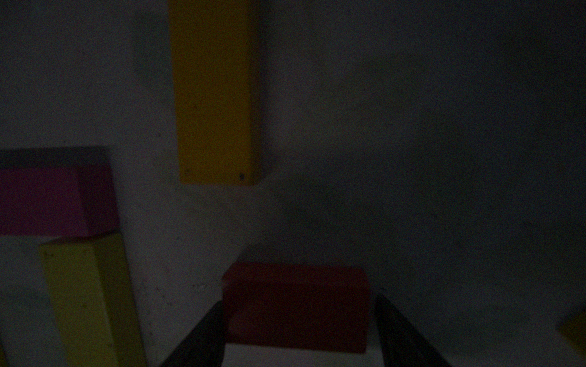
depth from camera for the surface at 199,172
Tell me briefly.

7.8 cm, roughly.

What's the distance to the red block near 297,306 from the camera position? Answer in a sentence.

I'd say 8.2 cm.

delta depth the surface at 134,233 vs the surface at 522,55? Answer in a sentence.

Depth difference is 2.7 cm.

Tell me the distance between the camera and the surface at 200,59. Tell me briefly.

7.1 cm or so.

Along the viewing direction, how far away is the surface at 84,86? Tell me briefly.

Approximately 9.3 cm.

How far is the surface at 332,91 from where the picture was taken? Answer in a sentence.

The depth is 8.3 cm.

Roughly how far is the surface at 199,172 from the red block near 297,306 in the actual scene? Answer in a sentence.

My estimate is 6.2 cm.

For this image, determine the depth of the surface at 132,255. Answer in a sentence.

I'd say 10.3 cm.

